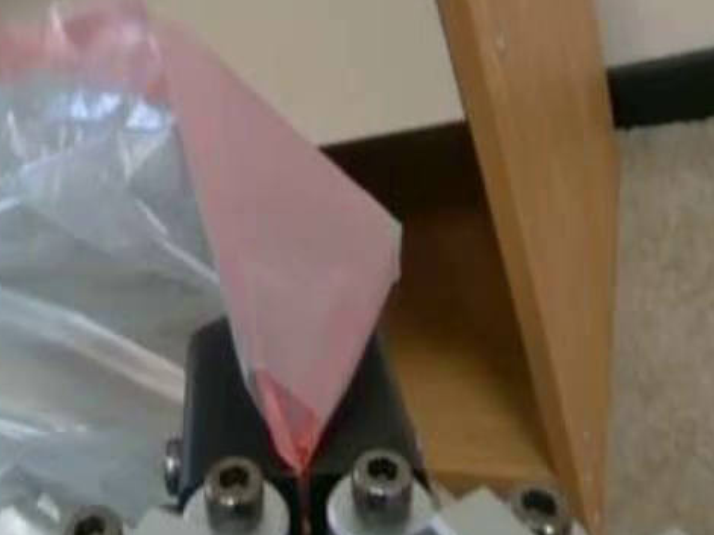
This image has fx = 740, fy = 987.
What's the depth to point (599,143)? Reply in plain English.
The depth of point (599,143) is 65.6 cm.
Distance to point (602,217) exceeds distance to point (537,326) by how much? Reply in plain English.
Along the optical axis, point (602,217) is offset behind point (537,326) by 20.4 cm.
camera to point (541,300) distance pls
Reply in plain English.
The depth of point (541,300) is 43.6 cm.
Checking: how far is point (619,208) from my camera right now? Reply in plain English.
Point (619,208) sits 73.1 cm from the camera.
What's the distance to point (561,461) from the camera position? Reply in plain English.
The range from the camera to point (561,461) is 49.4 cm.
